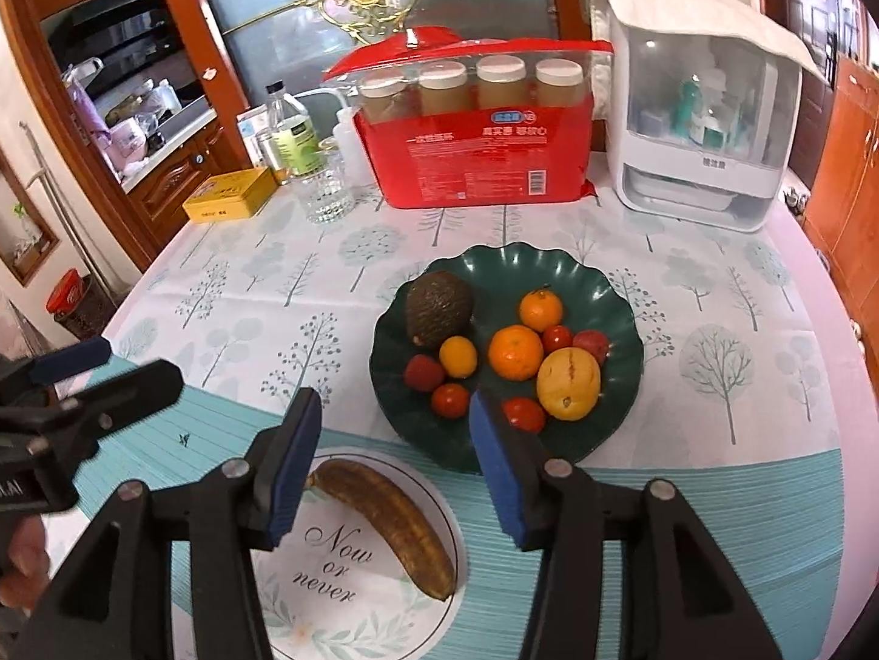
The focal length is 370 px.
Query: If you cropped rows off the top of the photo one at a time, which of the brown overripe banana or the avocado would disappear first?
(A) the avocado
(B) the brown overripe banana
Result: A
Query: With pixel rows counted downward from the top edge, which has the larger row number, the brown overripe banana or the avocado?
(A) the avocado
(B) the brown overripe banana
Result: B
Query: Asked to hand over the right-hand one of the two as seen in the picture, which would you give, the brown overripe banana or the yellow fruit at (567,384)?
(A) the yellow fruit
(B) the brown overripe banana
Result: A
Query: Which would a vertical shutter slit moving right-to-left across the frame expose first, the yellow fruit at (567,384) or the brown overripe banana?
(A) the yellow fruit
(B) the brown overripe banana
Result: A
